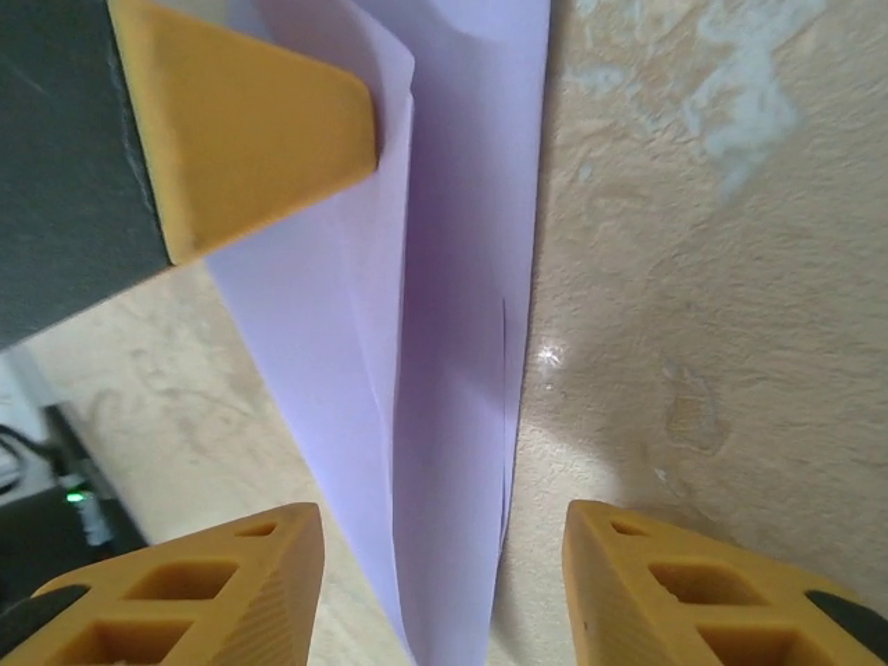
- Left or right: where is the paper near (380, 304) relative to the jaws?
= left
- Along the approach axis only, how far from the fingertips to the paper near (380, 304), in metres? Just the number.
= 0.045
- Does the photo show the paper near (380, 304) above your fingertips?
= yes
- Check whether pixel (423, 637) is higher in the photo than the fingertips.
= no
